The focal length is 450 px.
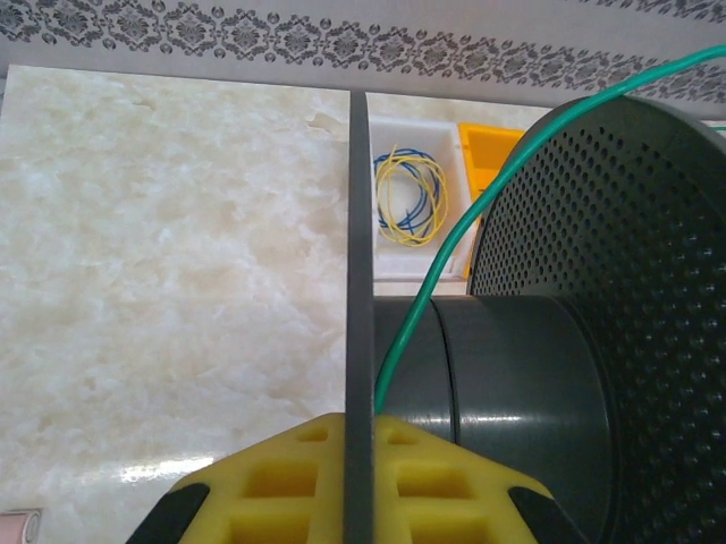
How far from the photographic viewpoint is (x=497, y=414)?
0.372ft

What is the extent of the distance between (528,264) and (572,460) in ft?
0.236

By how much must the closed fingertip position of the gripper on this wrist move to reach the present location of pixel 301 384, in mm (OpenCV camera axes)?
(-58, 80, 374)

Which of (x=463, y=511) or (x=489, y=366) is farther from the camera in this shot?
(x=489, y=366)

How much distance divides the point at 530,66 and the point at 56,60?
1.972ft

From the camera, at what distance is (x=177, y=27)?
493mm

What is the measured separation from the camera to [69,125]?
0.502m

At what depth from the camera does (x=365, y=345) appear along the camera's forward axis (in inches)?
2.39

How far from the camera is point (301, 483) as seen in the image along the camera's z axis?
0.075 metres

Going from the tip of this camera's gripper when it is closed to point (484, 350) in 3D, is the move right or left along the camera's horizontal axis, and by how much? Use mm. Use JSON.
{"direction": "right", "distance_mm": 35}

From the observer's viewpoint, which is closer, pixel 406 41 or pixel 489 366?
pixel 489 366

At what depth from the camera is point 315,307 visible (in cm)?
50.0

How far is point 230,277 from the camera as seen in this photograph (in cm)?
48.8

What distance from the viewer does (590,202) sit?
12.5cm

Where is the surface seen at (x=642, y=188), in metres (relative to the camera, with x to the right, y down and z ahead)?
(0.069, -0.021, 0.106)

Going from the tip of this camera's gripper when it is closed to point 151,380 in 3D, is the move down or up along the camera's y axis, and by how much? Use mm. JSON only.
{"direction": "down", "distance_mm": 68}

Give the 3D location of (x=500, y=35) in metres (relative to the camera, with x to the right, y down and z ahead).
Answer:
(0.184, -0.304, 0.560)

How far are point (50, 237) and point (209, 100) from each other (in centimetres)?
24.5

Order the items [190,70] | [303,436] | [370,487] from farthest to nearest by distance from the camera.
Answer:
1. [190,70]
2. [303,436]
3. [370,487]

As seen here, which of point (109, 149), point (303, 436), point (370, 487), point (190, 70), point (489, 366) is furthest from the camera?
point (190, 70)

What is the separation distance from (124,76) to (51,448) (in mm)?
423

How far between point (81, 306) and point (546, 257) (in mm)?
449

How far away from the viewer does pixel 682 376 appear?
0.308 ft

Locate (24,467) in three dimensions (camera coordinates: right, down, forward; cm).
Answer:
(-29.1, 16.9, 38.8)

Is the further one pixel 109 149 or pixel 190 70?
pixel 190 70

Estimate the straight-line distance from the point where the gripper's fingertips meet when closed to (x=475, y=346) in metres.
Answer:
0.047
